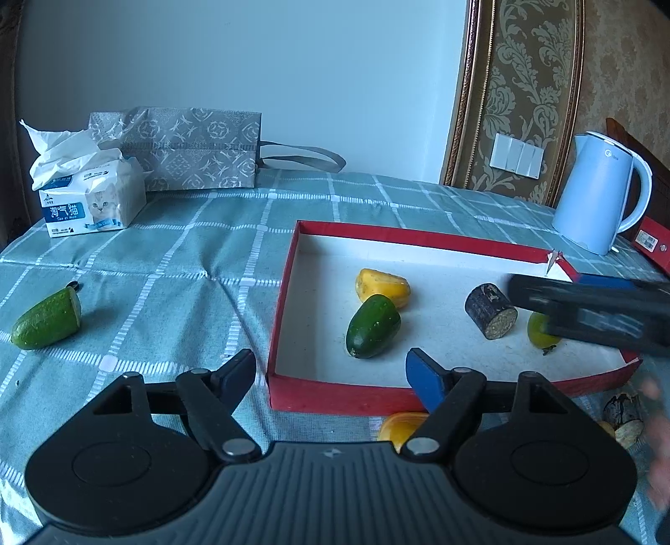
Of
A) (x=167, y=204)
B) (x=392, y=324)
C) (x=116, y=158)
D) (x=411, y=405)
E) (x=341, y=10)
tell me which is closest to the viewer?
(x=411, y=405)

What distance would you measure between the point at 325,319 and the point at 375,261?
10.0 centimetres

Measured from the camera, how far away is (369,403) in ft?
0.508

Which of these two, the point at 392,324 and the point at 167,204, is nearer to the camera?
the point at 392,324

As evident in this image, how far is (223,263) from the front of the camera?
0.282 metres

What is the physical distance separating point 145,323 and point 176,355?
4.9 centimetres

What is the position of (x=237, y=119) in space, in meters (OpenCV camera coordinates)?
(-0.137, -0.230, 0.396)

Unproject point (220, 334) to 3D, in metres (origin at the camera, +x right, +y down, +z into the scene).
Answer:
(-0.078, 0.039, 0.209)

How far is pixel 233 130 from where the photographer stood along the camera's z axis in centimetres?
40.5

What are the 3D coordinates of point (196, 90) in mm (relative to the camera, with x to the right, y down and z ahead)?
(-311, -433, 575)

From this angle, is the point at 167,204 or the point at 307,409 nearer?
the point at 307,409

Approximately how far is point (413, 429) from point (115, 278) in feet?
0.894

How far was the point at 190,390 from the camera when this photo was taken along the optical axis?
0.081 meters

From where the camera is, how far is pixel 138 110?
0.365 metres

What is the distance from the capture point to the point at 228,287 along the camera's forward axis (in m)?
0.255

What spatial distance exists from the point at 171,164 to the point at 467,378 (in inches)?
18.25

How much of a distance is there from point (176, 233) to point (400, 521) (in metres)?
0.353

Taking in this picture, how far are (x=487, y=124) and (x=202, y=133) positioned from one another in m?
0.624

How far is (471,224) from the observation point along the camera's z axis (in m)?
0.446

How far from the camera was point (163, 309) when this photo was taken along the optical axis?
0.221m

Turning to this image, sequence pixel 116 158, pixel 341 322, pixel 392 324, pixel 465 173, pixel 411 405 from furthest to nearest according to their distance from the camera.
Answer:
pixel 465 173
pixel 116 158
pixel 341 322
pixel 392 324
pixel 411 405

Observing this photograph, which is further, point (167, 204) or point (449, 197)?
point (449, 197)

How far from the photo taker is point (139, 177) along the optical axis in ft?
1.139
